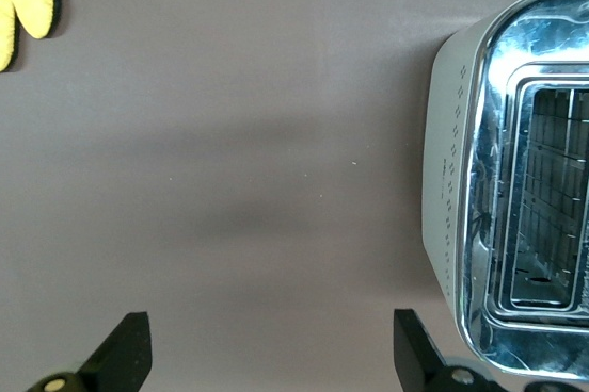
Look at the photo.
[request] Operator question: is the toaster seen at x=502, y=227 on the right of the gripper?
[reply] Yes.
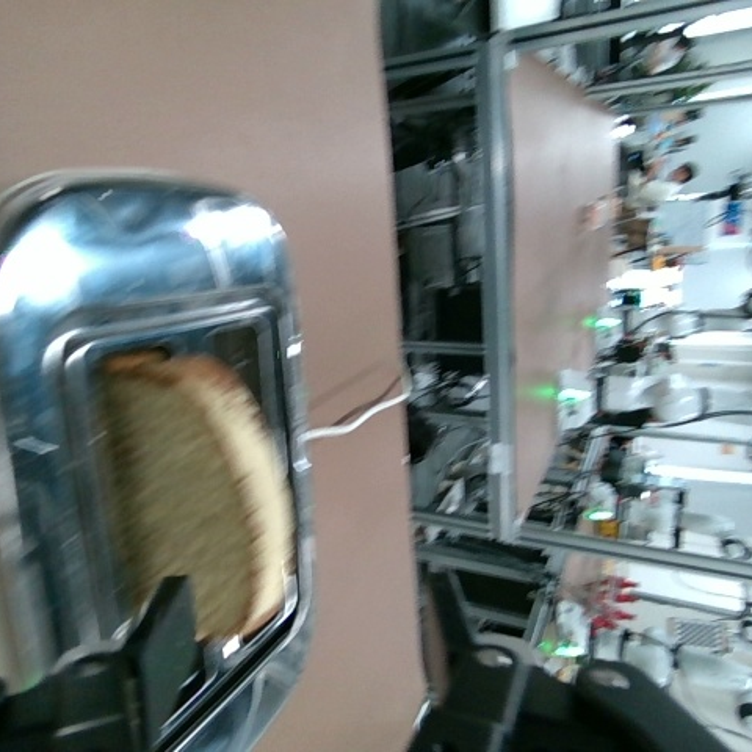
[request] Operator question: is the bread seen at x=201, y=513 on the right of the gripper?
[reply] No.
